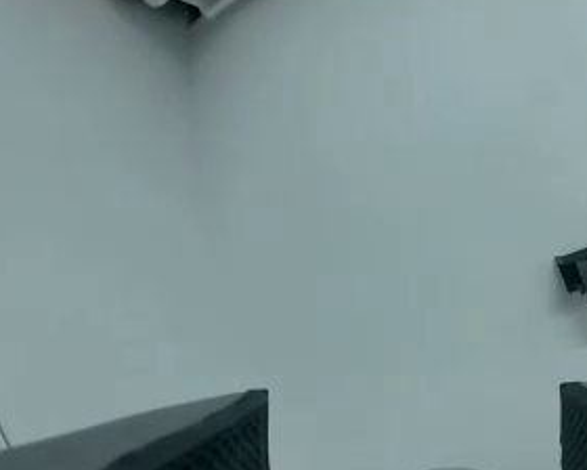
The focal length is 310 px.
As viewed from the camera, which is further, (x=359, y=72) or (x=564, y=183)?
(x=359, y=72)

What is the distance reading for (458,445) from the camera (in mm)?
651

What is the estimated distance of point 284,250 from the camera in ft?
3.36

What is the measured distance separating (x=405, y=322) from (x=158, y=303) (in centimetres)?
70.3

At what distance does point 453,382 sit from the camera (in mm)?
681

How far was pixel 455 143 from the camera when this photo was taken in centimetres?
74.1

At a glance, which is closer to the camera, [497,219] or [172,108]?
[497,219]

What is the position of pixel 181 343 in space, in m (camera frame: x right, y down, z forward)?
(-0.339, 0.308, 0.952)

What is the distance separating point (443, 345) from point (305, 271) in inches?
17.97

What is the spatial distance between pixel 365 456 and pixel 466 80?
3.712 ft

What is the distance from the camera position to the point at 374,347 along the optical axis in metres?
0.82

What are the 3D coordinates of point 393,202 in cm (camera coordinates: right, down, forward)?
(26.4, -9.0, 83.0)

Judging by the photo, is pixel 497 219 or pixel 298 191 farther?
pixel 298 191

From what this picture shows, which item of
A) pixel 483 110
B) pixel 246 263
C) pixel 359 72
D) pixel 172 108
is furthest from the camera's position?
pixel 172 108

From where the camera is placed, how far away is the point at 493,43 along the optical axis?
0.70 m

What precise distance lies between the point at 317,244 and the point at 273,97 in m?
0.57

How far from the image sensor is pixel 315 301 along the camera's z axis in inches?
37.04

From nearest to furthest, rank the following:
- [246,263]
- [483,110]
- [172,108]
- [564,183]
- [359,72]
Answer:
[564,183]
[483,110]
[359,72]
[246,263]
[172,108]

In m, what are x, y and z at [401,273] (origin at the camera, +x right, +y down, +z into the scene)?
(0.277, 0.104, 0.795)

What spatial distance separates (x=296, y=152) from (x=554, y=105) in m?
0.79

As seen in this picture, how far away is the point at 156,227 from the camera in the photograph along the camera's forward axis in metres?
1.06

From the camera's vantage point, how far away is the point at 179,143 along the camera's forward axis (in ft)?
4.19

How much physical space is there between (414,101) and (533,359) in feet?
2.56
